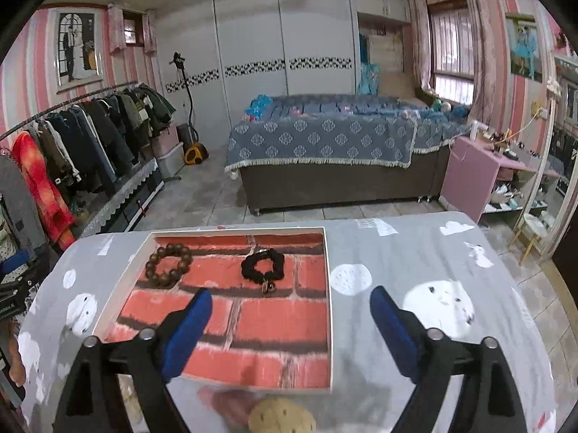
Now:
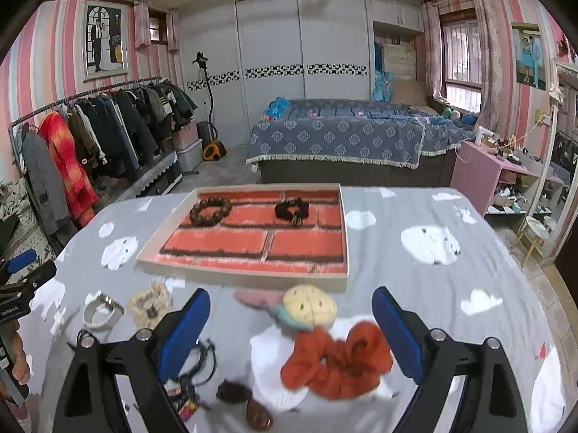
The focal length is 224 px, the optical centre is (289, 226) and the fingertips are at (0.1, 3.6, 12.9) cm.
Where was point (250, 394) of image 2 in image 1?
out of view
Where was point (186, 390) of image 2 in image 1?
out of view
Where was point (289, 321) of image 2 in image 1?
out of view
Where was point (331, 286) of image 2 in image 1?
[310, 396]
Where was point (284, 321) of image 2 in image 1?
out of view
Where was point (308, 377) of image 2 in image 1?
out of view
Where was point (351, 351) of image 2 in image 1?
out of view
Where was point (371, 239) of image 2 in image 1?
[365, 312]
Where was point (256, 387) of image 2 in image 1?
out of view
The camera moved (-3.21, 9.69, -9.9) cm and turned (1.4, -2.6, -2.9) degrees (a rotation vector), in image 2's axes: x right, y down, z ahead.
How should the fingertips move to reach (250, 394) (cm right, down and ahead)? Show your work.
In image 1: out of view, so can't triangulate
Depth ≈ 17.3 cm
Right of the camera ≈ -3.9 cm
Down from the camera ≈ 16.7 cm
From the fingertips = (right, down, depth) − fingertips = (-3.9, 16.7, 17.3) − (0.1, 3.6, 12.9) = (-4.0, 13.1, 4.4) cm
Between the fingers? no
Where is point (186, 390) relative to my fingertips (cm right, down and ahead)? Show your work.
In image 1: out of view, so can't triangulate
Depth ≈ 15.9 cm
Right of the camera ≈ -10.3 cm
Down from the camera ≈ 16.3 cm
From the fingertips = (right, down, depth) − fingertips = (-10.3, 16.3, 15.9) − (0.1, 3.6, 12.9) = (-10.4, 12.7, 3.0) cm
Between the fingers? no
